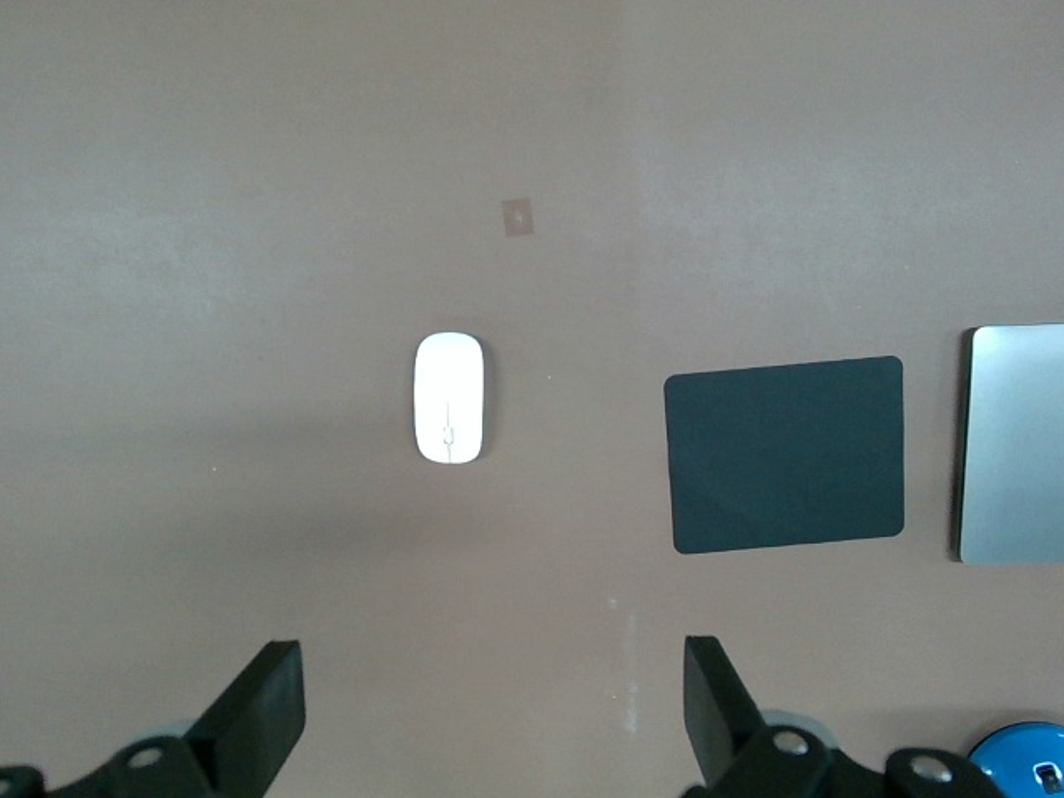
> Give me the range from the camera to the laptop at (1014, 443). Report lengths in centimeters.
Approx. 55.5 centimeters
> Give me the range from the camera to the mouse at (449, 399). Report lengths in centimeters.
Approx. 54.5 centimeters
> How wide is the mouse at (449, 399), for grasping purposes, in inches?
Approx. 2.4 inches
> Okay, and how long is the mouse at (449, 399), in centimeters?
Approx. 11.0 centimeters
